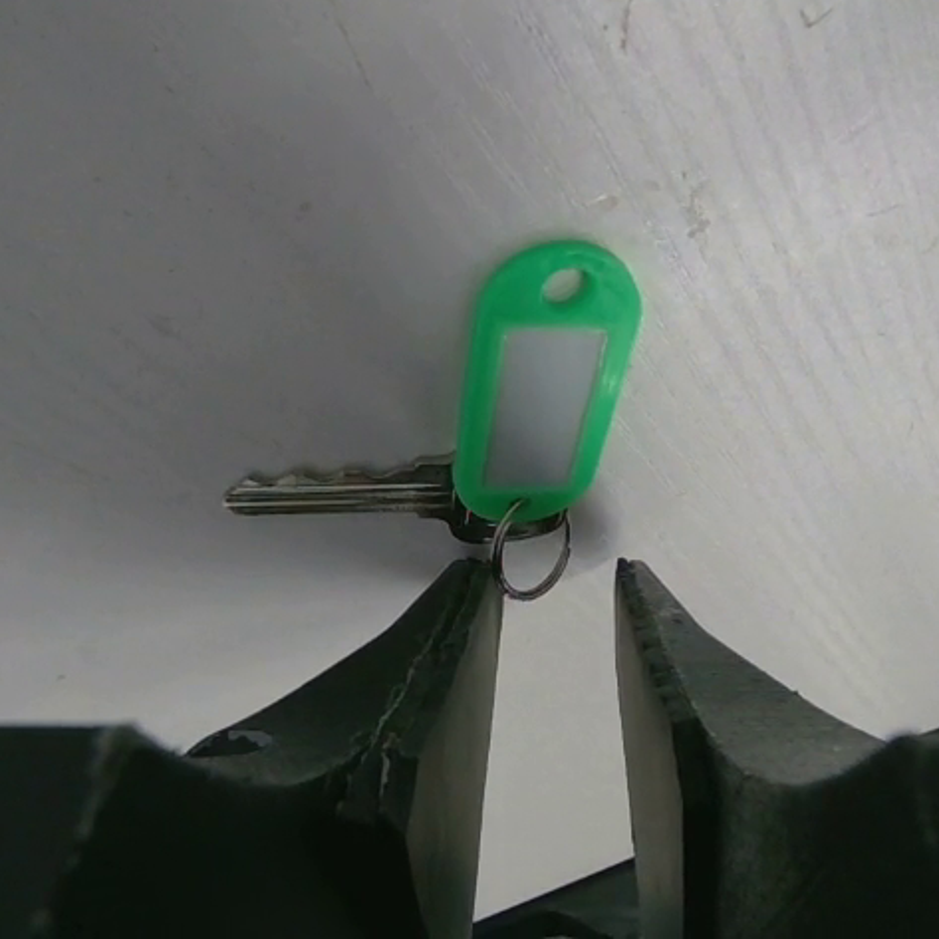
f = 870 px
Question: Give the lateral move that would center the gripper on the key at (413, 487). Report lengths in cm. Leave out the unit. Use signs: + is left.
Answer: +2.1

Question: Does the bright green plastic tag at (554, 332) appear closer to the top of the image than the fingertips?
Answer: yep

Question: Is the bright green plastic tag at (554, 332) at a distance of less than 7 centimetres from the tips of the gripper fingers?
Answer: yep

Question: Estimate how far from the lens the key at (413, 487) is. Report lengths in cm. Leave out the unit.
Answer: 13.0

